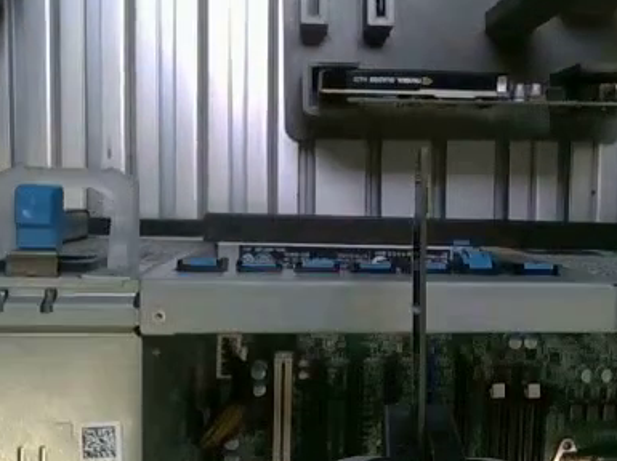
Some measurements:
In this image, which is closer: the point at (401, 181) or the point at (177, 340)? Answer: The point at (177, 340).
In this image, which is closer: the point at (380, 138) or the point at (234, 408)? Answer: The point at (234, 408).
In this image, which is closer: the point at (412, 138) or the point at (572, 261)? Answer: The point at (572, 261).
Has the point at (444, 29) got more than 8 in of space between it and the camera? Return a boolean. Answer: True
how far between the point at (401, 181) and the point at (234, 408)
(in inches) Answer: 6.5 in.
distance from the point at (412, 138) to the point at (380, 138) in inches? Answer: 0.8 in.
